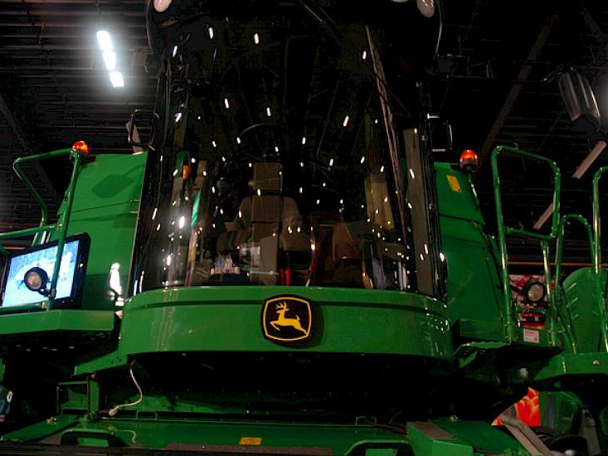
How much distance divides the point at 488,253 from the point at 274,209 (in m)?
2.25

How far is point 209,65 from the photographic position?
348cm

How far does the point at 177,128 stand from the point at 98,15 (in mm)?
8446

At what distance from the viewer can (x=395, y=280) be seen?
289 cm

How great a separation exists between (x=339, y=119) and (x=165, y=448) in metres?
2.06

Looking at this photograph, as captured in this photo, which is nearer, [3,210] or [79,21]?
[79,21]

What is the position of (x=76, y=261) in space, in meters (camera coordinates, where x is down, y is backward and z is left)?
(0.21, -3.48, 1.44)

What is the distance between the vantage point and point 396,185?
10.4 ft

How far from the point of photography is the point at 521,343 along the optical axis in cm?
305

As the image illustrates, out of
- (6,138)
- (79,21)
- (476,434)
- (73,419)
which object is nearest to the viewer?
(476,434)

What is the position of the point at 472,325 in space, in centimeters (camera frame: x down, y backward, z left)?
(56, -324, -97)

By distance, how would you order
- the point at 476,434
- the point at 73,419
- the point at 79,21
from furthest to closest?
the point at 79,21 > the point at 73,419 > the point at 476,434

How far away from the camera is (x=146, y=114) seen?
3.78 metres

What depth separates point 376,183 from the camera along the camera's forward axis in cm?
320

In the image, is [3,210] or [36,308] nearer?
[36,308]

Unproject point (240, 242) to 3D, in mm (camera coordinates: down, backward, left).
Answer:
(77, -2925, 338)

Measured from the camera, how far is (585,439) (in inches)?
138

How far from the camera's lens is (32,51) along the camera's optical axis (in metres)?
11.0

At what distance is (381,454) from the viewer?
2444 mm

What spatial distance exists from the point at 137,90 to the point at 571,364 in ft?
36.7

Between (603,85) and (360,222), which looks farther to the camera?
(603,85)

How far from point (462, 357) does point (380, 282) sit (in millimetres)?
806

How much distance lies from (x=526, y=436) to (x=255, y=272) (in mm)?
1401
